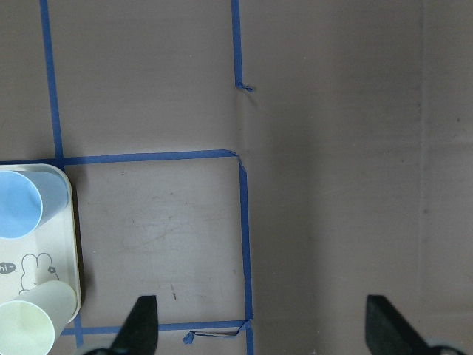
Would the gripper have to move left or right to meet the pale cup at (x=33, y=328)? left
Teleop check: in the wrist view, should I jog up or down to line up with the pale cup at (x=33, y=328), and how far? 16.6 cm down
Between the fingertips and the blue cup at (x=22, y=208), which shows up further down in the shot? the fingertips
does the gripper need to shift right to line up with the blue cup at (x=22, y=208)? no
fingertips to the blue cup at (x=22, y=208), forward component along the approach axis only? 28.4 cm
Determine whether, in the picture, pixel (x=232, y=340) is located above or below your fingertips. below
